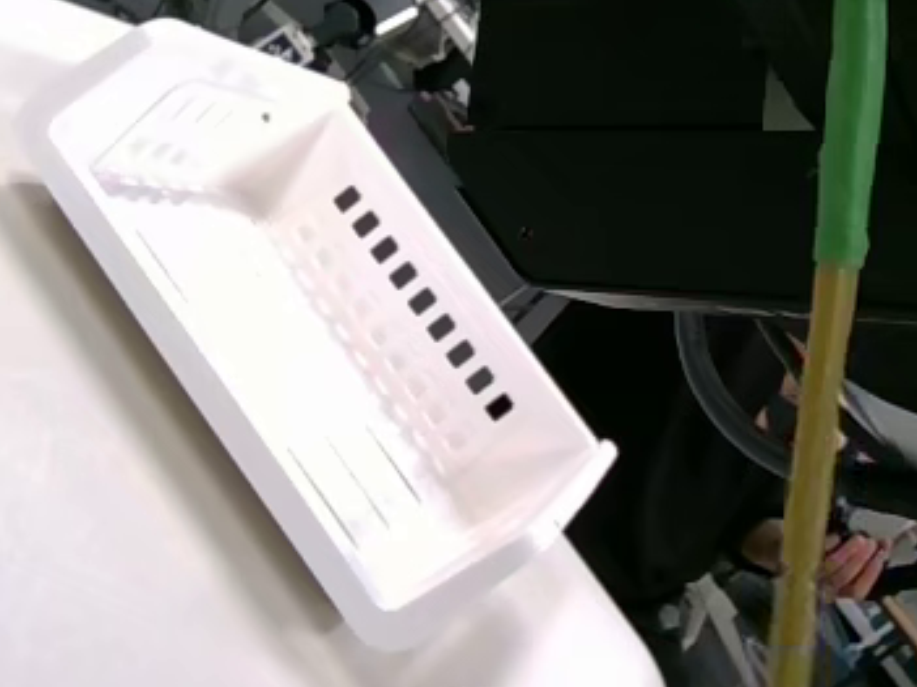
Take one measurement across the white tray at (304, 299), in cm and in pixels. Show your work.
Actual span ≈ 35.8 cm
Edges: (115, 45), (508, 573)
Apparent span = √((508 - 115)² + (573 - 45)²) = 658 px
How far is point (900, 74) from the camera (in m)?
0.09
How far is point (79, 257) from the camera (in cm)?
57.0
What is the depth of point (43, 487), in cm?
43.4
